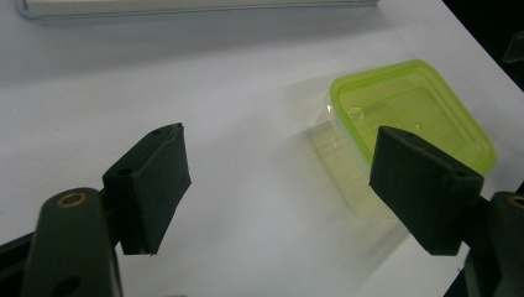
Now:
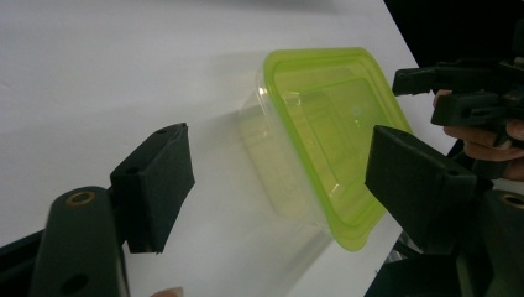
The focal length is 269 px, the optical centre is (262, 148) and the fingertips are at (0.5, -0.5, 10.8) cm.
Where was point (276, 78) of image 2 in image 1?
[340, 97]
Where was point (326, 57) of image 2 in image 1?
[384, 74]
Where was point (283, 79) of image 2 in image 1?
[347, 97]
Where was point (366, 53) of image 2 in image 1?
[423, 64]
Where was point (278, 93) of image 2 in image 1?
[343, 110]
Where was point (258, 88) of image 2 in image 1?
[327, 107]
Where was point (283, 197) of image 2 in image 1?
[356, 197]
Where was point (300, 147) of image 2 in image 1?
[367, 151]
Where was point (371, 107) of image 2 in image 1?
[432, 111]
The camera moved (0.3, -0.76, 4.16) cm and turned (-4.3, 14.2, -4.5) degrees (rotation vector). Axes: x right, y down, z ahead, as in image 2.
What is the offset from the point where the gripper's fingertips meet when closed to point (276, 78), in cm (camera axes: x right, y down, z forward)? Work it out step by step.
In image 1: (340, 97)
Lens distortion: small
Corrected for the turn = (340, 97) rotated by (4.3, -14.2, 4.5) degrees = (276, 82)
Shift in y = 82 - 78 = 4 px, too small to triangulate
Depth ≈ 14.7 cm
Right of the camera = (x - centre x) × depth / focal length = (276 - 262) × 14.7 / 269 = 0.8 cm
Down from the camera = (y - centre y) × depth / focal length = (78 - 148) × 14.7 / 269 = -3.8 cm
From the fingertips = (right, down, depth) - fingertips = (0.8, -3.8, 14.7) - (0.5, -0.5, 10.8) = (0.3, -3.3, 3.9) cm
If I closed now, would that point be between the fingertips? no
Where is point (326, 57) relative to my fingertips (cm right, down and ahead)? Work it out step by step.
In image 1: (384, 74)
Lens distortion: small
Corrected for the turn = (384, 74) rotated by (4.3, -14.2, 4.5) degrees = (318, 65)
Shift in x = 318 - 326 = -8 px, too small to triangulate
Depth ≈ 18.4 cm
Right of the camera = (x - centre x) × depth / focal length = (326 - 262) × 18.4 / 269 = 4.4 cm
Down from the camera = (y - centre y) × depth / focal length = (57 - 148) × 18.4 / 269 = -6.2 cm
From the fingertips = (right, down, depth) - fingertips = (4.4, -6.2, 18.4) - (0.5, -0.5, 10.8) = (3.9, -5.7, 7.6) cm
If I closed now, would that point be between the fingertips? no
